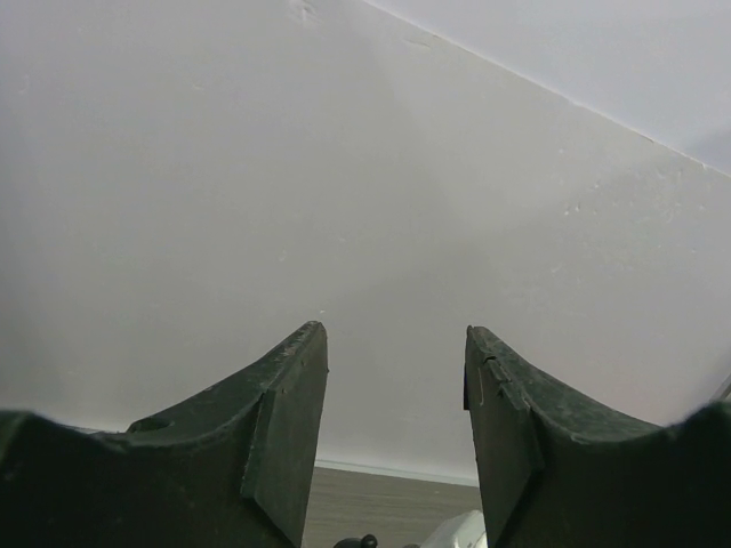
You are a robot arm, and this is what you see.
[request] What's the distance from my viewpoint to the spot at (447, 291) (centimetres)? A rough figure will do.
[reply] About 65cm.
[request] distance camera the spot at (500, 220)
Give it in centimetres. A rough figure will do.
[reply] The depth is 62cm.
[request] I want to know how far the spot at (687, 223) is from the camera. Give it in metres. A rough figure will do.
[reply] The depth is 0.65m.
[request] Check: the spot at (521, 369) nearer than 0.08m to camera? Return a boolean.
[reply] false
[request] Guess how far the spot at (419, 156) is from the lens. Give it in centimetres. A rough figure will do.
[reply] Somewhere near 57cm.
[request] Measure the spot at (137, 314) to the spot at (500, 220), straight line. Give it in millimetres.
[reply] Roughly 456mm.
